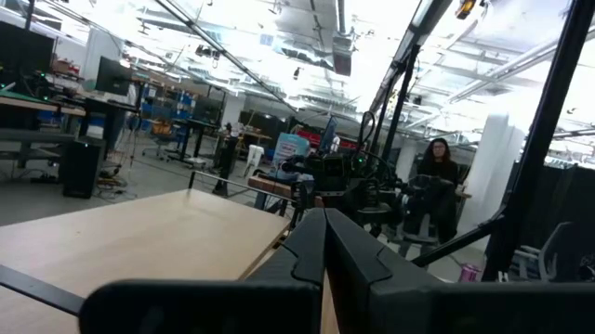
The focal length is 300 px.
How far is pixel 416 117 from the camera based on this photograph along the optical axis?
476.1cm

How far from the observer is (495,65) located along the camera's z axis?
12.170 feet

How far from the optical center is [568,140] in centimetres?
420.0

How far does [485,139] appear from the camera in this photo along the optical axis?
4.49 m

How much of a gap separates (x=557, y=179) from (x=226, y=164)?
4167 millimetres

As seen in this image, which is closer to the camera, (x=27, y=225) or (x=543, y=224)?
(x=27, y=225)

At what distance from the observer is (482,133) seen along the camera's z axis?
456.3 centimetres

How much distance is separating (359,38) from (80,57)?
371.6cm

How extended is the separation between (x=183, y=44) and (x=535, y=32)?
4524 millimetres

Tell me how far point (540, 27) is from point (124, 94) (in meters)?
4.71

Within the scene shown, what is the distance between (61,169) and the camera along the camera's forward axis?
309.2 centimetres

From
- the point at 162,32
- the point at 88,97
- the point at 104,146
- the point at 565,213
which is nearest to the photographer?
the point at 565,213

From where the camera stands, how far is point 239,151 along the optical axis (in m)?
5.66

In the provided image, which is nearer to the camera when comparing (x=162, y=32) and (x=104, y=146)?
(x=104, y=146)

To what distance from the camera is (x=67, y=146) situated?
3.06 meters

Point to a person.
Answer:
[437, 186]

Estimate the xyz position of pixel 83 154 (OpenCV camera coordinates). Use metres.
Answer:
(-2.214, -0.156, 3.056)

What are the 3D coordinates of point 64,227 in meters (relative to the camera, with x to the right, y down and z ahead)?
(-0.222, 0.055, 0.282)
